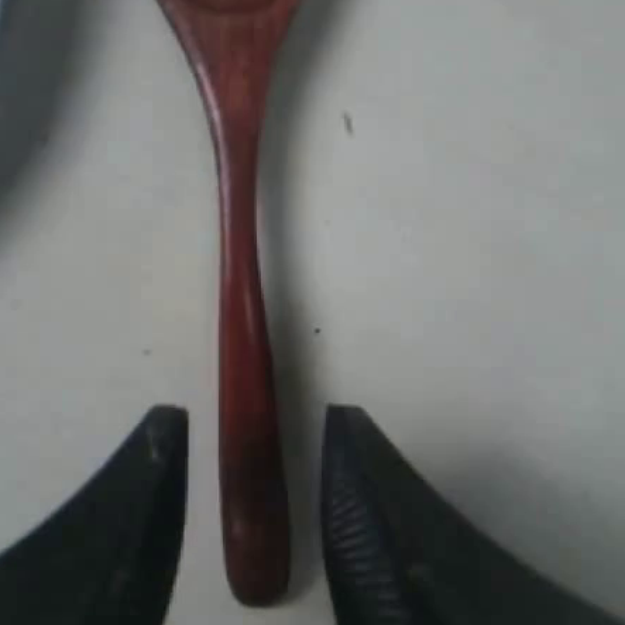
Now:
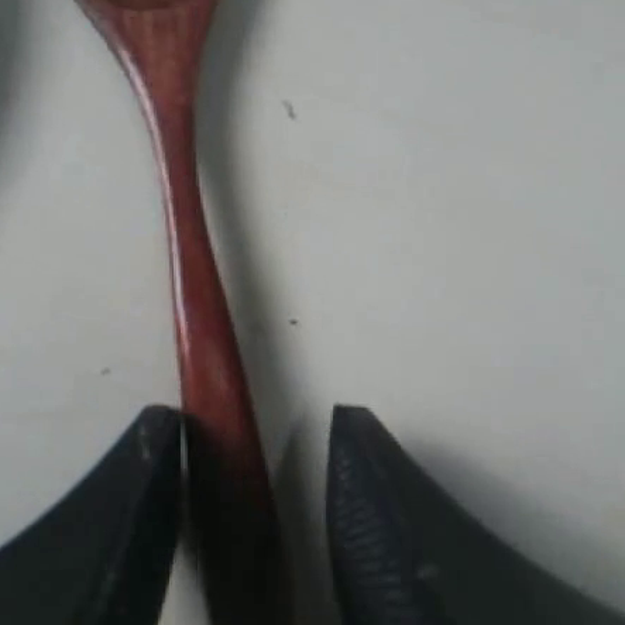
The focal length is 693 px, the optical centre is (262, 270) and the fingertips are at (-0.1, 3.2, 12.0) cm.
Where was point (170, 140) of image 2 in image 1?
[233, 157]
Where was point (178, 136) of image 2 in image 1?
[242, 156]
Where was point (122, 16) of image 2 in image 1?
[199, 16]
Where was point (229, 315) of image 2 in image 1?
[266, 327]
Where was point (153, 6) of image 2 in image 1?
[231, 9]
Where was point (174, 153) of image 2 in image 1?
[236, 171]
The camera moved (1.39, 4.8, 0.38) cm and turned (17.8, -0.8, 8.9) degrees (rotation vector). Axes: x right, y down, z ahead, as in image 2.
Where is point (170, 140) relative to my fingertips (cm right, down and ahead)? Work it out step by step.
Match in image 1: (233, 157)
Lens distortion: small
With the camera's turn undone = (233, 157) rotated by (-17.8, 0.8, -8.9) degrees = (242, 378)
Disparity in y = 378 − 140 = 238 px
Pixels from centre = 378 − 270 = 108 px
Depth = (focal length × move down − pixels from centre × move ahead) ÷ disparity = (693 × 4.8 − 108 × 0.38) ÷ 238 = (3326.4 − 41.04) ÷ 238 = 3285.36 ÷ 238 = 13.8 cm
Right of the camera = (x − centre x) × depth ÷ focal length = (170 − 262) × 13.8 ÷ 693 = -1.8 cm
Down from the camera = (y − centre y) × depth ÷ focal length = (140 − 270) × 13.8 ÷ 693 = -2.6 cm
Offset = (right, down, depth) − fingertips = (-1.8, -2.6, 13.8) − (-0.1, 3.2, 12.0) = (-1.7, -5.8, 1.8) cm
Between the fingers? no
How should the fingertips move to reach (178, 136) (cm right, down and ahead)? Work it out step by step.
Match in image 1: (242, 156)
Lens distortion: small
With the camera's turn undone = (242, 156) rotated by (-17.8, 0.8, -8.9) degrees = (251, 376)
Disparity in y = 376 − 136 = 240 px
Pixels from centre = 376 − 270 = 106 px
Depth = (focal length × move down − pixels from centre × move ahead) ÷ disparity = (693 × 4.8 − 106 × 0.38) ÷ 240 = (3326.4 − 40.28) ÷ 240 = 3286.12 ÷ 240 = 13.7 cm
Right of the camera = (x − centre x) × depth ÷ focal length = (178 − 262) × 13.7 ÷ 693 = -1.7 cm
Down from the camera = (y − centre y) × depth ÷ focal length = (136 − 270) × 13.7 ÷ 693 = -2.6 cm
Offset = (right, down, depth) − fingertips = (-1.7, -2.6, 13.7) − (-0.1, 3.2, 12.0) = (-1.6, -5.8, 1.7) cm
Between the fingers? no
